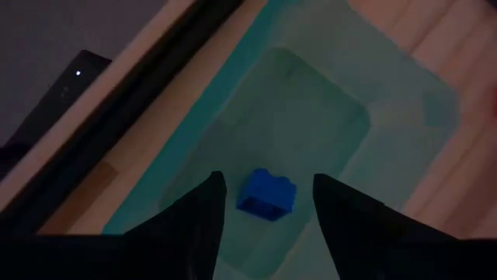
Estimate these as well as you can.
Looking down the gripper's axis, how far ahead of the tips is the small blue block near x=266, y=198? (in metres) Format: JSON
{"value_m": 0.039}
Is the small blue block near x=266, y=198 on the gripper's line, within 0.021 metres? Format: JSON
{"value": false}
